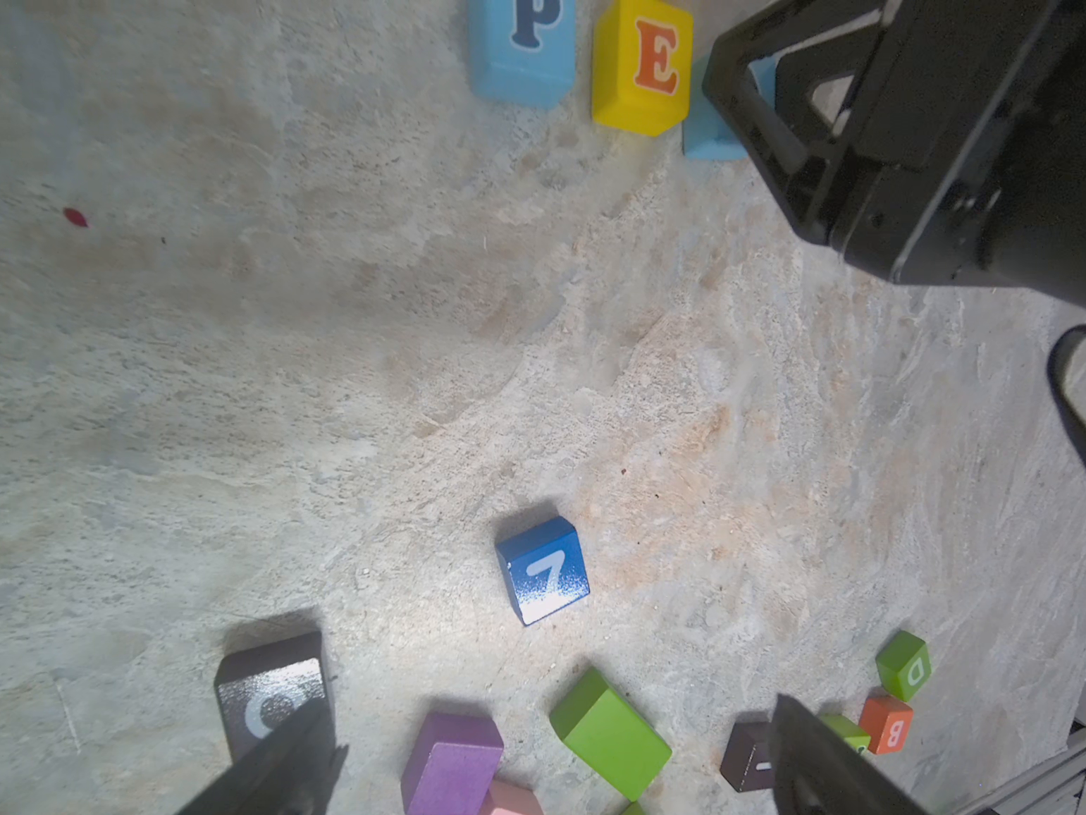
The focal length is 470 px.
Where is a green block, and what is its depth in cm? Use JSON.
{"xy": [600, 727], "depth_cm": 20.2}
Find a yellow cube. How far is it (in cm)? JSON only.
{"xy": [642, 33], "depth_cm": 14.8}
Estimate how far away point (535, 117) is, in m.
0.157
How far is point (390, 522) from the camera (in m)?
0.163
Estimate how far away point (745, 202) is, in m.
0.198
